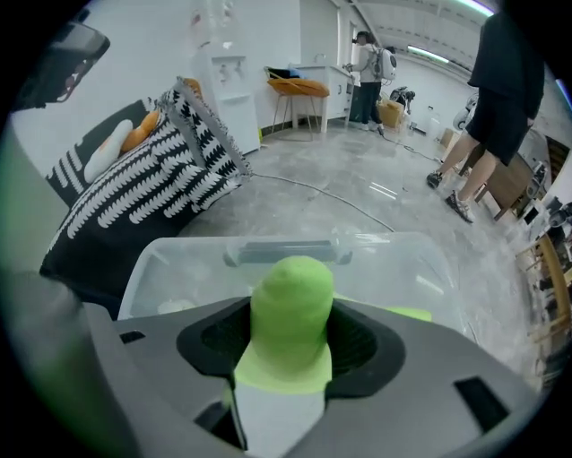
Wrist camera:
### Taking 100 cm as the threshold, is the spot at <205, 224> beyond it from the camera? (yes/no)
no

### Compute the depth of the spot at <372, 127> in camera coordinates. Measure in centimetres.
Maybe 193.5 cm.

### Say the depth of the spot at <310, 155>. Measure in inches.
It's about 39.2 in away.

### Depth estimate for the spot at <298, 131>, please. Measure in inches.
The camera is 58.9 in from the spot at <298, 131>.

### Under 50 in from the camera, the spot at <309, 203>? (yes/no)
yes

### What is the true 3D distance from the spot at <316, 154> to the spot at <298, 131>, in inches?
Somewhere around 31.5 in.

